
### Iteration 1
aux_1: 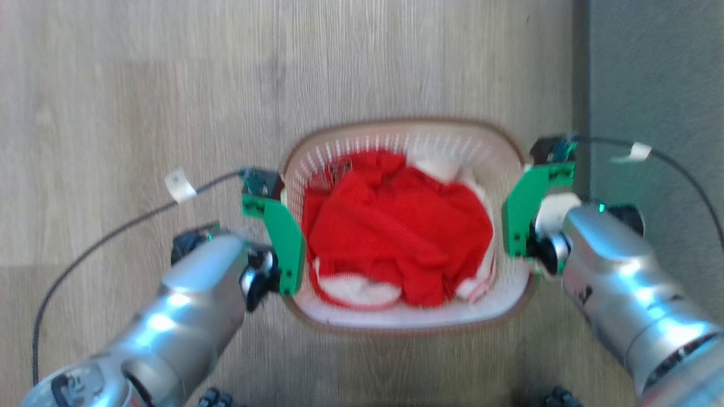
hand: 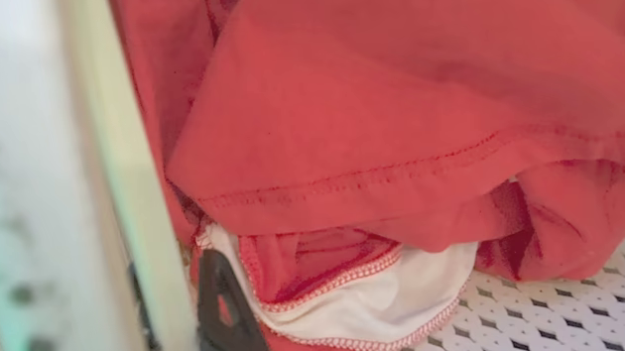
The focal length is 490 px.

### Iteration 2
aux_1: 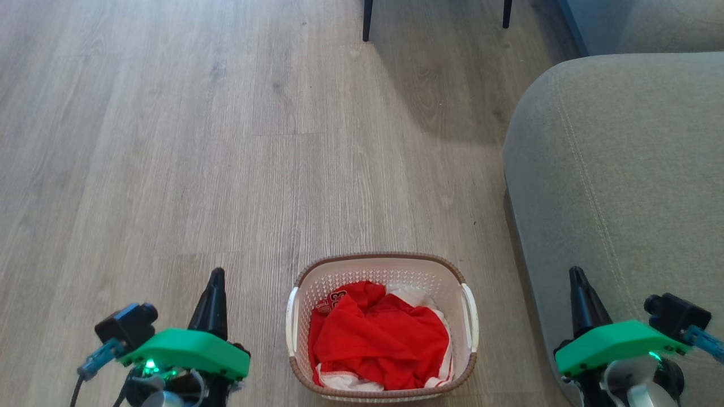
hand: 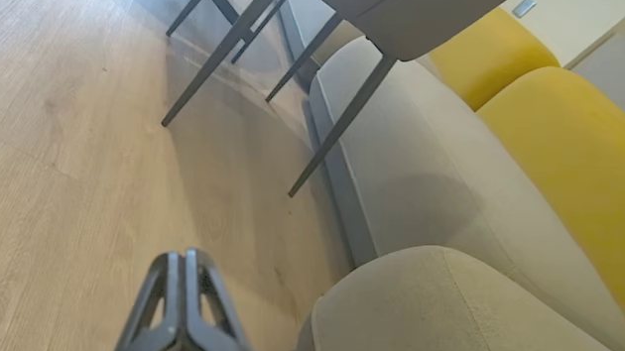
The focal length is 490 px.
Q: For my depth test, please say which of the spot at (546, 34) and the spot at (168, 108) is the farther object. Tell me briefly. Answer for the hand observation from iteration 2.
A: That would be the spot at (546, 34).
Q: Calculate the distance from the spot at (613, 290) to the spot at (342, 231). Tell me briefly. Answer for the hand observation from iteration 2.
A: approx 72.5 centimetres

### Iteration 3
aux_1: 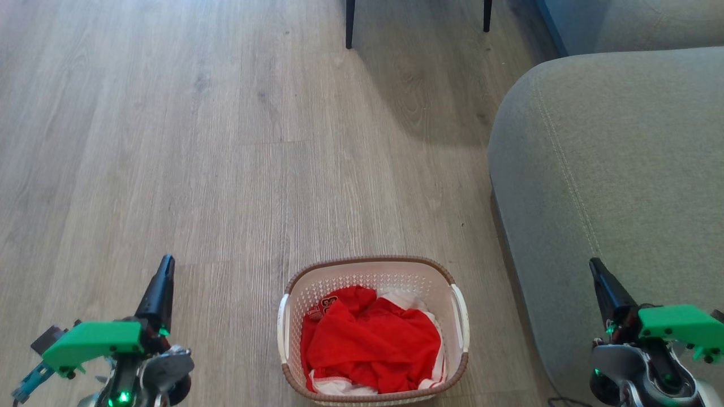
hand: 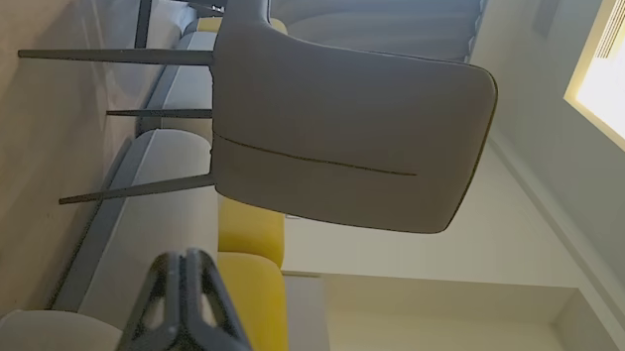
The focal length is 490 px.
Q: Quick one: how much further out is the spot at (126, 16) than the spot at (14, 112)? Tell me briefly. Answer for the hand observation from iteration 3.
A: Depth difference is 83.9 centimetres.
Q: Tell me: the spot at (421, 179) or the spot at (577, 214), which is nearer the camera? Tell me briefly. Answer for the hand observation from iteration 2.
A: That would be the spot at (421, 179).
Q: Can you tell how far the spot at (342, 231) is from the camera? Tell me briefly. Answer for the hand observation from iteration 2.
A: Roughly 135.5 centimetres.
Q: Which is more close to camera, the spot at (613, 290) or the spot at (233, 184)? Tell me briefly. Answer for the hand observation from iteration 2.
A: It's the spot at (233, 184).
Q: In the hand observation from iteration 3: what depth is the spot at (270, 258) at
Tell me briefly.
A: 241.2 centimetres.
